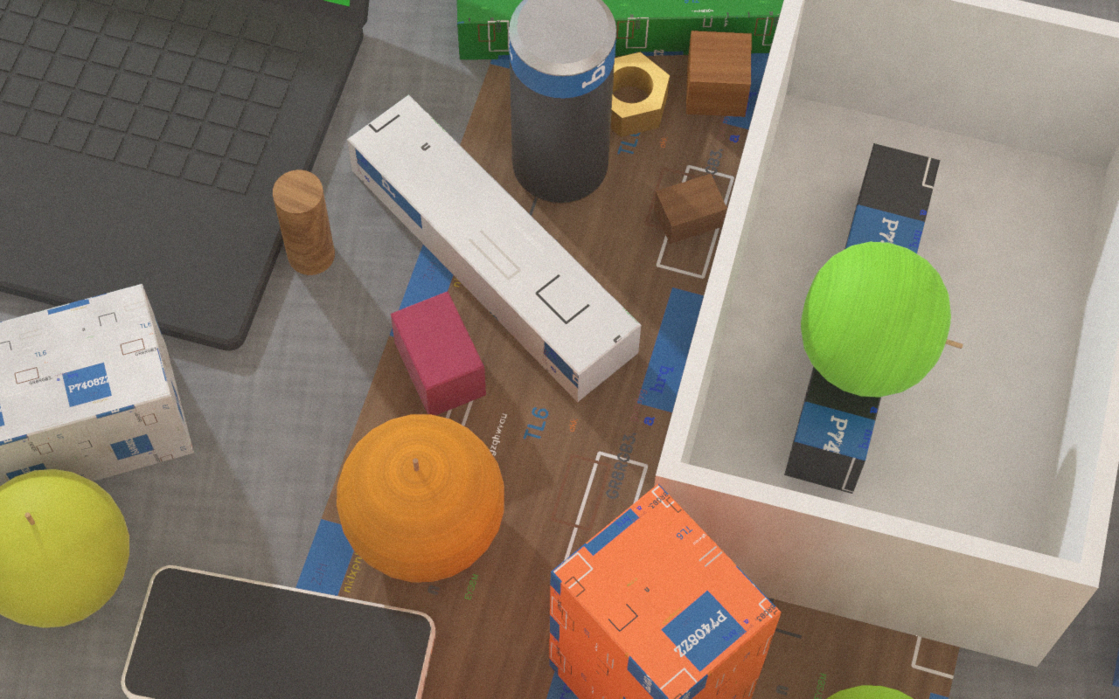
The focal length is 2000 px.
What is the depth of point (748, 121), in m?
1.120
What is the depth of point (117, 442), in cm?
99.2
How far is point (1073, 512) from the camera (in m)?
0.932
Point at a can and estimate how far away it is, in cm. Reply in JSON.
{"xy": [561, 96], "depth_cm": 99.5}
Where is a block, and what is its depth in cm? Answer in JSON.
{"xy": [439, 354], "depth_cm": 101.6}
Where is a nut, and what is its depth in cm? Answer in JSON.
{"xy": [645, 80], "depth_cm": 111.8}
